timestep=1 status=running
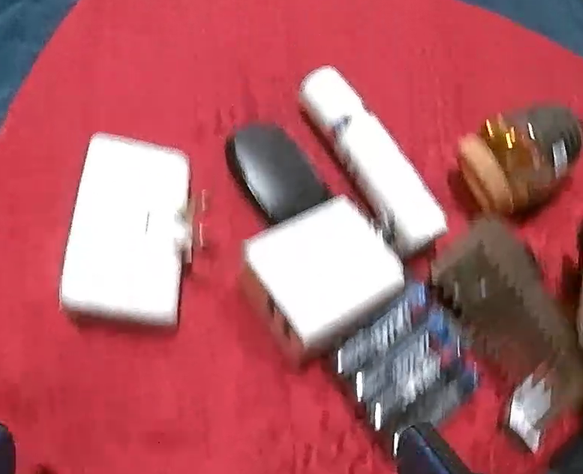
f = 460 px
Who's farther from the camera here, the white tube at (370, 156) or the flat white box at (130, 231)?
The white tube.
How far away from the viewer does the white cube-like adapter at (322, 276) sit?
15.3 cm, roughly.
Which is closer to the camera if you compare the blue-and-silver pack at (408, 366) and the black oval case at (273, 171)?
The blue-and-silver pack is the nearer one.
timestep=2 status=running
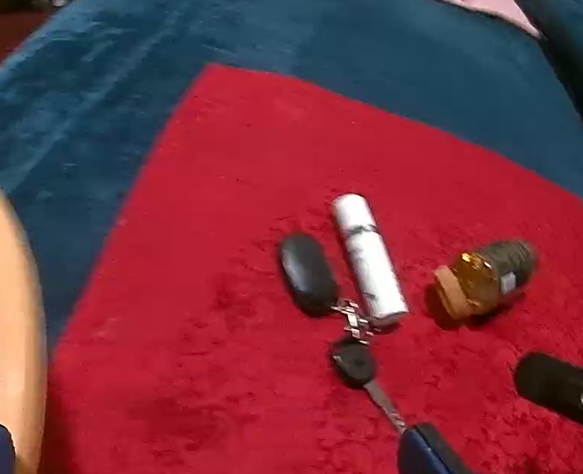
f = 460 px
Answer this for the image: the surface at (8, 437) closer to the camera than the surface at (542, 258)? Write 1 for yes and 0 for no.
1
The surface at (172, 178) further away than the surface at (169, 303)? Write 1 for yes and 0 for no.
1
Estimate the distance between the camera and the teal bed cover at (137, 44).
It's 42.1 cm away.
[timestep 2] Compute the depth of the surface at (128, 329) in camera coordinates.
I'd estimate 23.5 cm.
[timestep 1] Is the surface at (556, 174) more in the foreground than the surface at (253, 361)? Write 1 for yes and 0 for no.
0
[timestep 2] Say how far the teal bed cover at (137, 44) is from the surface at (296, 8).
I get 24.4 cm.
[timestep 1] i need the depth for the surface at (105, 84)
The surface at (105, 84) sits about 20.0 cm away.
